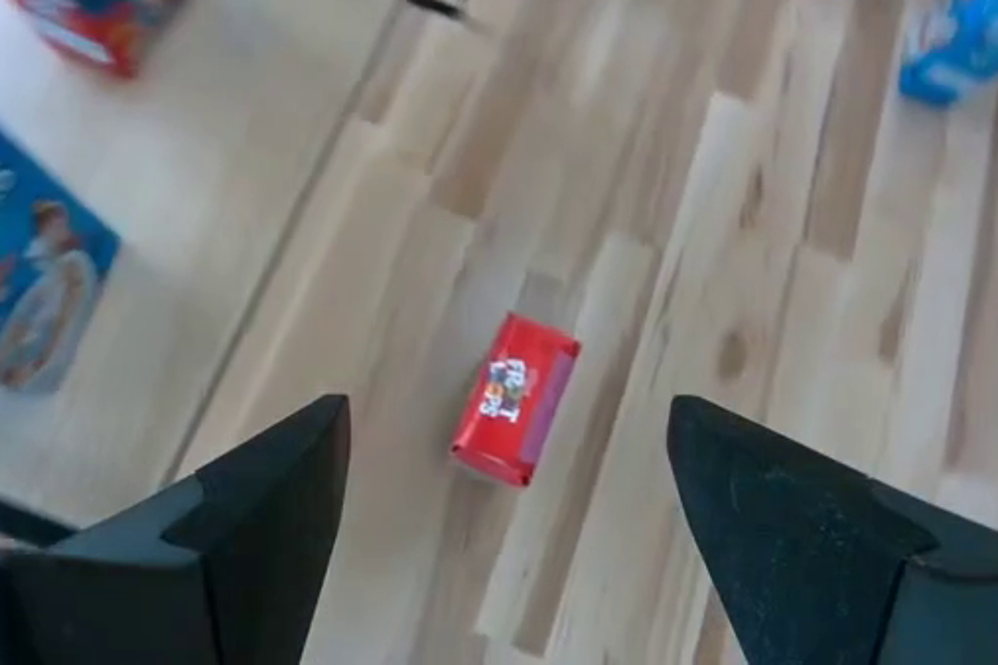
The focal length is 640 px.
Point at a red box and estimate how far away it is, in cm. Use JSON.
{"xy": [505, 425], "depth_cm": 29.0}
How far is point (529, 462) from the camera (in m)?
0.29
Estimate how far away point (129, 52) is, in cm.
28.6
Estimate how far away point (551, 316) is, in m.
0.44
